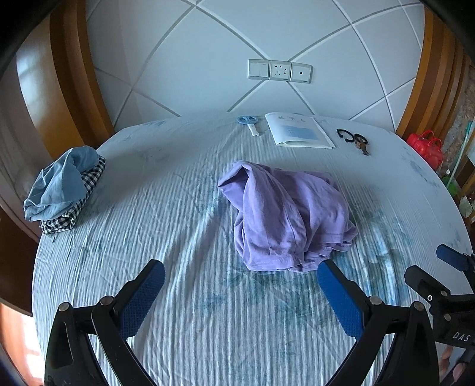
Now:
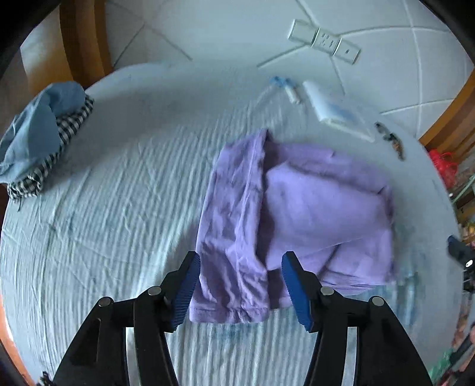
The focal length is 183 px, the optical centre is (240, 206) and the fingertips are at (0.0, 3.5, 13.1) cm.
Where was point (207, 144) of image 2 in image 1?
[188, 182]
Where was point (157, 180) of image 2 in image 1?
[157, 211]
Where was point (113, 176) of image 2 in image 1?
[128, 211]
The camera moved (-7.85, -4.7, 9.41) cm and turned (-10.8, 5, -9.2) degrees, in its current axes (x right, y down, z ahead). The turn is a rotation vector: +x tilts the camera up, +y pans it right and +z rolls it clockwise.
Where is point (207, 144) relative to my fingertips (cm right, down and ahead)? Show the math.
Match in image 1: (188, 182)
Lens distortion: small
Corrected for the turn = (188, 182) rotated by (10.8, -5, 9.2) degrees = (175, 134)
Shift in x = 175 − 207 = -32 px
Pixels from centre = 175 − 240 = -65 px
Depth = (focal length × move right − pixels from centre × move ahead) / shift = (183 × (-7.85) − (-65) × 9.41) / (-32) = (-1436.55 − (-611.65)) / (-32) = -824.9 / (-32) = 25.8 cm
Right of the camera ≈ -4.9 cm
Down from the camera ≈ -9.4 cm
Offset = (right, down, depth) − fingertips = (-4.9, -9.4, 25.8) − (0.0, 3.5, 13.1) = (-4.9, -12.9, 12.7) cm
Between the fingers? no
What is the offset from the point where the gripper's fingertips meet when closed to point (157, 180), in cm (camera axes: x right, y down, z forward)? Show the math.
Match in image 1: (157, 211)
Lens distortion: too large to triangulate
Depth ≈ 21.8 cm
Right of the camera ≈ -10.8 cm
Down from the camera ≈ -3.4 cm
Offset = (right, down, depth) − fingertips = (-10.8, -3.4, 21.8) − (0.0, 3.5, 13.1) = (-10.8, -6.9, 8.7) cm
Between the fingers? no
